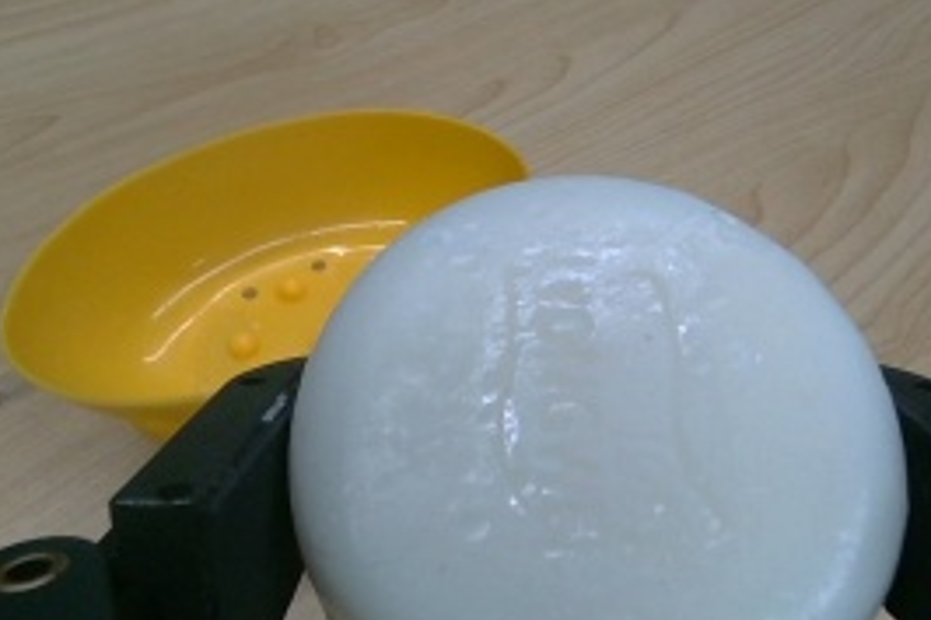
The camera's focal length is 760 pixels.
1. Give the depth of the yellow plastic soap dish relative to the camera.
Roughly 20.4 centimetres from the viewpoint.
